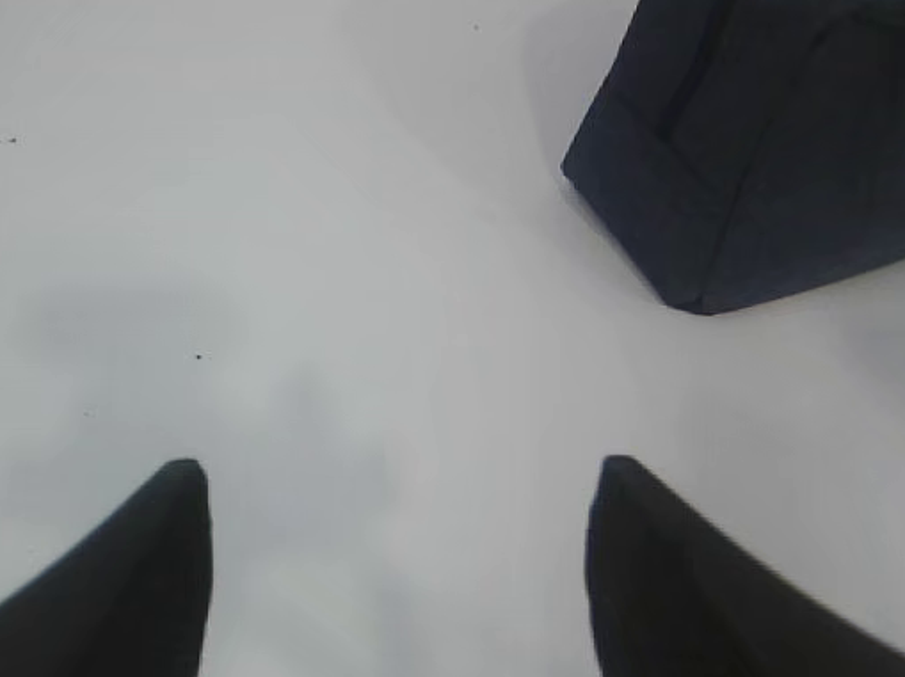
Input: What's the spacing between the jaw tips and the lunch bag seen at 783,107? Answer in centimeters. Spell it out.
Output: thirty-one centimetres
